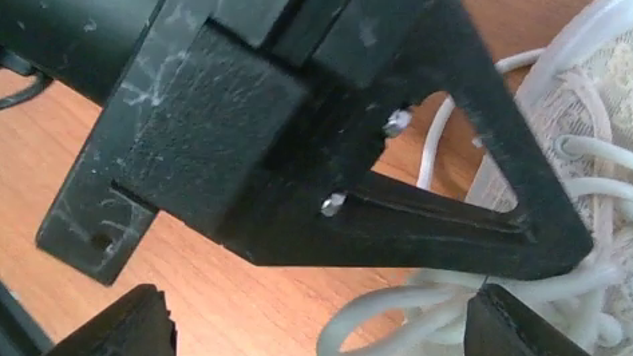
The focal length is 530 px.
Query: Estimate depth: the shoe. Spell it out.
Result: eighteen centimetres
Query: In this picture, the shoe is left of the gripper or right?
Result: right
